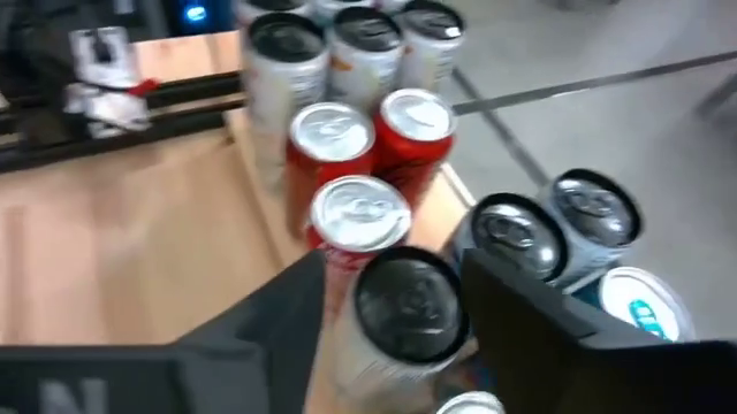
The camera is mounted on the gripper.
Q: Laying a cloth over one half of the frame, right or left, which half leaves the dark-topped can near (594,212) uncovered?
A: left
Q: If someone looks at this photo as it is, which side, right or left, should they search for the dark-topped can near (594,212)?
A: right
